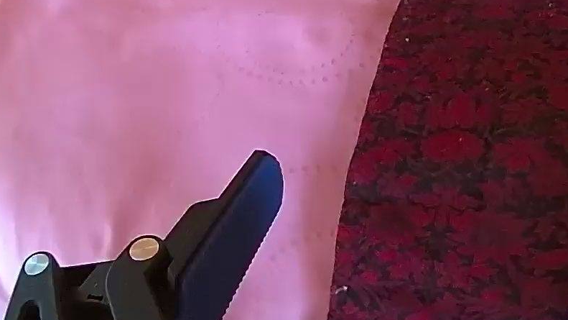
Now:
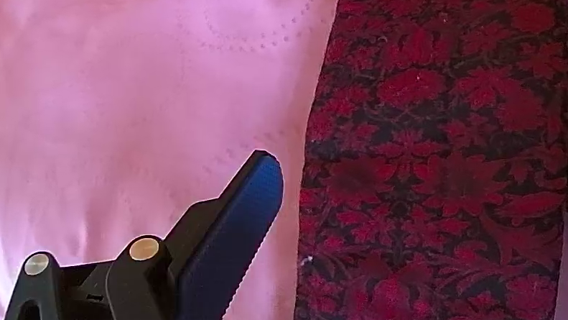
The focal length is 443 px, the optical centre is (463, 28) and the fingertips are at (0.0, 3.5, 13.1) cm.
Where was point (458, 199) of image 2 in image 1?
[488, 249]
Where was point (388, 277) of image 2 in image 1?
[418, 310]
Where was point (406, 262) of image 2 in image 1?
[436, 299]
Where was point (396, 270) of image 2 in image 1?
[426, 305]
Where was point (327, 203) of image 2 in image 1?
[366, 241]
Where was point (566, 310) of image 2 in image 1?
out of view
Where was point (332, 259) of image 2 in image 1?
[366, 291]
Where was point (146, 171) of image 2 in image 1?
[178, 184]
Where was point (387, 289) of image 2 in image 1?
out of view
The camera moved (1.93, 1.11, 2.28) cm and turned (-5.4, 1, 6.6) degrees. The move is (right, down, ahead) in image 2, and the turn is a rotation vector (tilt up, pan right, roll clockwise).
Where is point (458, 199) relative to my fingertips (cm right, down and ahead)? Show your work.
Same point in image 1: (488, 249)
Lens distortion: too large to triangulate
Depth ≈ 16.4 cm
Right of the camera ≈ -0.2 cm
Down from the camera ≈ 6.6 cm
Offset = (right, down, depth) - fingertips = (-0.2, 6.6, 16.4) - (0.0, 3.5, 13.1) = (-0.2, 3.1, 3.3) cm
If I closed now, would that point be between the fingertips? no
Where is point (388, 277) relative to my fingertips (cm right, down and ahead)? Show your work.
Same point in image 1: (418, 310)
Lens distortion: too large to triangulate
Depth ≈ 15.1 cm
Right of the camera ≈ -2.9 cm
Down from the camera ≈ 9.6 cm
Offset = (right, down, depth) - fingertips = (-2.9, 9.6, 15.1) - (0.0, 3.5, 13.1) = (-2.9, 6.1, 2.0) cm
If I closed now, would that point be between the fingertips? no
